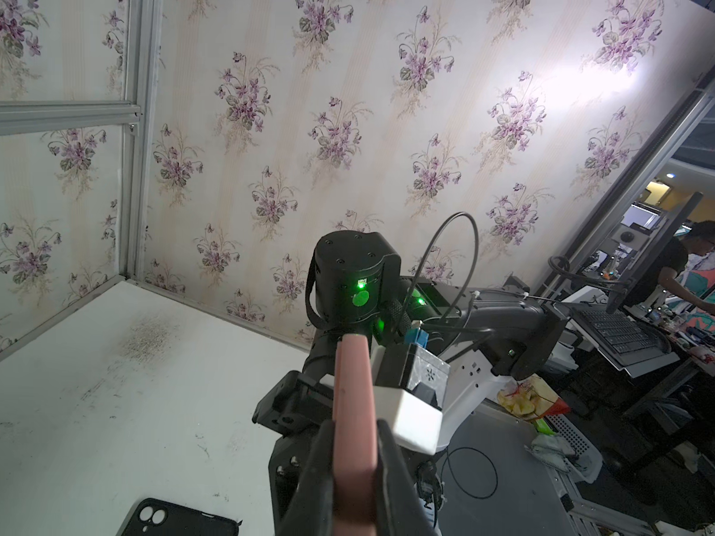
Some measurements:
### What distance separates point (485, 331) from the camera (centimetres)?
approximately 38.3 centimetres

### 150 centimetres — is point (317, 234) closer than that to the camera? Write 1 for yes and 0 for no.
1

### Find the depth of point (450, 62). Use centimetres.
approximately 60.7 centimetres

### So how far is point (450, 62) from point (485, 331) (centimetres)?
approximately 51.8 centimetres

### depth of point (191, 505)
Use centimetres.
approximately 47.2 centimetres

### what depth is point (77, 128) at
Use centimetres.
approximately 56.4 centimetres

